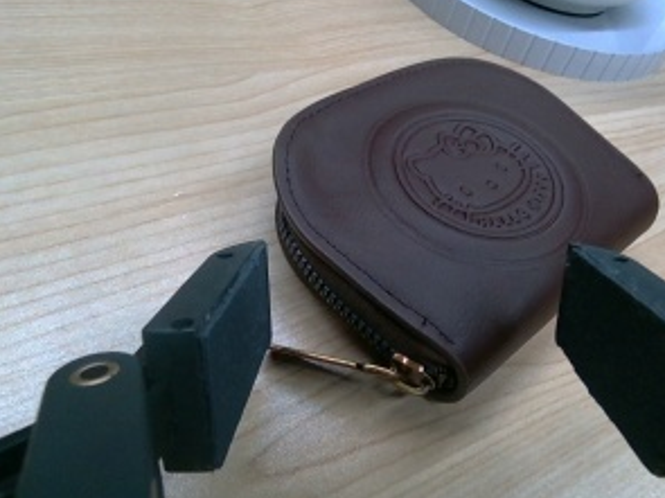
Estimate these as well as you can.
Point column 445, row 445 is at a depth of 4.6 in.
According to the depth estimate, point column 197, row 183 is 6.0 in from the camera.
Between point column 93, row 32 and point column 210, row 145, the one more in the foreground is point column 210, row 145.
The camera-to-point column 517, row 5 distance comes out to 9.2 in.
